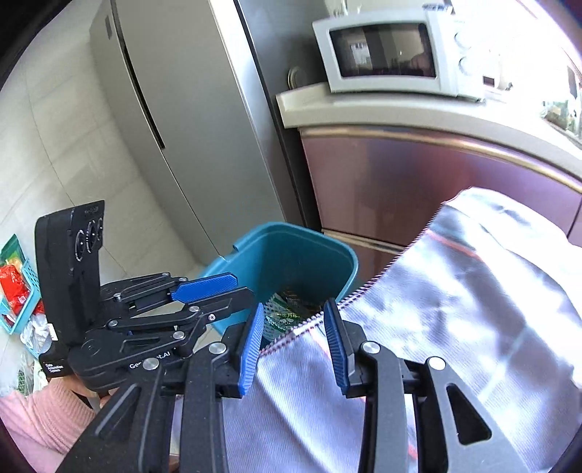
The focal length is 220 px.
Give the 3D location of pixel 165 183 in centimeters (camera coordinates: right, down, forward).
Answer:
(-59.5, -31.8, 88.9)

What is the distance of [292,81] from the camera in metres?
0.467

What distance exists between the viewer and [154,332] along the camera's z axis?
115mm

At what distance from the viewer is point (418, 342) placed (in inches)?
5.10

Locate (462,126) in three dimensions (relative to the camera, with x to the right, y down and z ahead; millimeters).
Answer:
(306, -228, 267)

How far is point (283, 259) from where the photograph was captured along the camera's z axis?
39.7cm

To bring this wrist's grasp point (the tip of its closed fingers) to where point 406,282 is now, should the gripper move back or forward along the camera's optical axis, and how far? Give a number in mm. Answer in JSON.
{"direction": "forward", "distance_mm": 36}

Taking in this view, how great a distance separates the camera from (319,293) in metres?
0.388

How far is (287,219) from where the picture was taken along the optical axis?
2.049 ft

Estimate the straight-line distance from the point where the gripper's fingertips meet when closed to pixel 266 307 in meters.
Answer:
0.308

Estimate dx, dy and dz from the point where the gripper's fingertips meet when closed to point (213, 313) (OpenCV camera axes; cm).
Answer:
(-5.4, 0.5, 1.1)

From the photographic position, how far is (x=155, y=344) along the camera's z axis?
0.323ft

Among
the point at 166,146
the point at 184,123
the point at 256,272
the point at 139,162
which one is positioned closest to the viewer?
the point at 256,272

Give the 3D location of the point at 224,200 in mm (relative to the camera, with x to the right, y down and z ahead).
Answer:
(-227, -173, 710)

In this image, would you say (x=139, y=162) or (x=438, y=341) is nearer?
(x=438, y=341)

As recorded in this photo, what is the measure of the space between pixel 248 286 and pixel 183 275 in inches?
48.53

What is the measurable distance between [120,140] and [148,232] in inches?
22.77

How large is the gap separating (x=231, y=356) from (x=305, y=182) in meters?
0.601

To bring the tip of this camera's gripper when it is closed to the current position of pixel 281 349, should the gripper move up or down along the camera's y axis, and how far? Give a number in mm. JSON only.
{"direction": "down", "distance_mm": 37}

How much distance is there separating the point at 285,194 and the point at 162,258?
1074 mm

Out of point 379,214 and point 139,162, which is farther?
point 139,162

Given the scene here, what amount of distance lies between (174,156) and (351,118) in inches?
24.92

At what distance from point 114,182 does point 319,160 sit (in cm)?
110.7

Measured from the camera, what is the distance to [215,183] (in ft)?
2.193

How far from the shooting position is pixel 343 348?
0.081m

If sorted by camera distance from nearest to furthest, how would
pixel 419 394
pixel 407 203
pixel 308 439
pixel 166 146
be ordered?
pixel 419 394 → pixel 308 439 → pixel 407 203 → pixel 166 146
